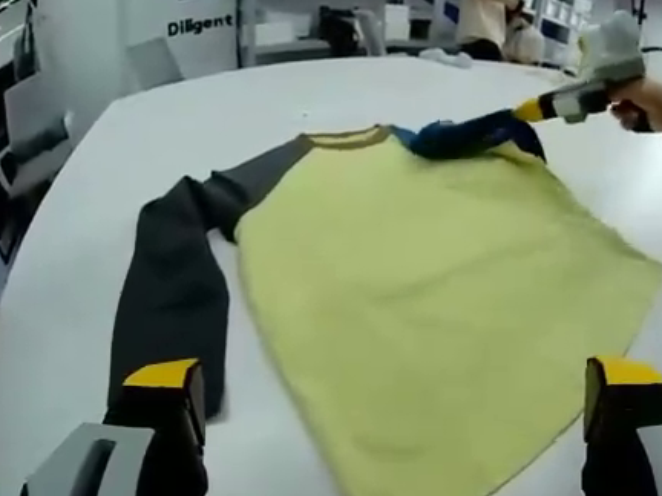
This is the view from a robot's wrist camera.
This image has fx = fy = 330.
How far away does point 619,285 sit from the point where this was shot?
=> 20.5 centimeters
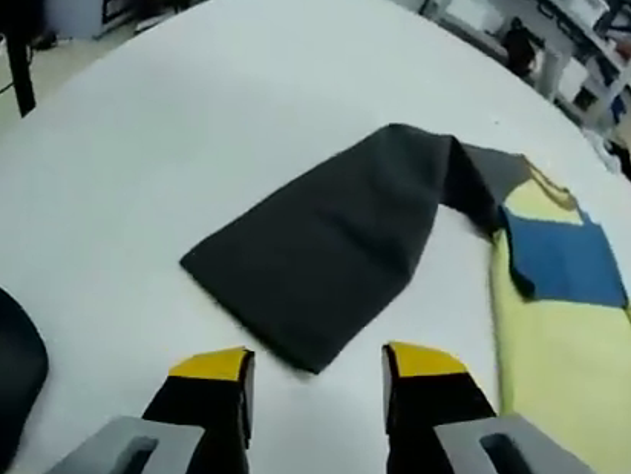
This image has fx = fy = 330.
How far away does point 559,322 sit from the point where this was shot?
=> 23.0 centimeters
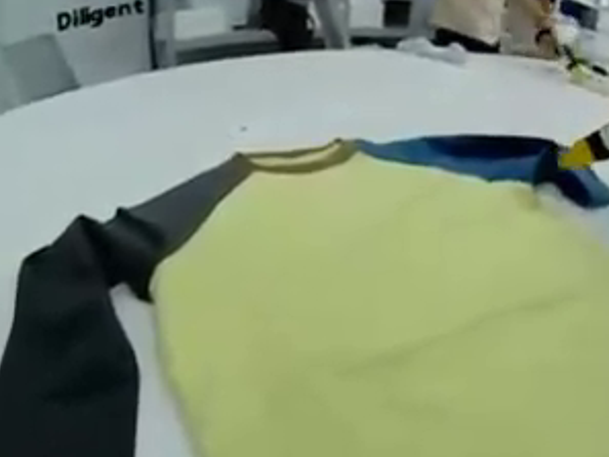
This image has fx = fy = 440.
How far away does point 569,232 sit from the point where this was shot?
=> 33.1 centimeters
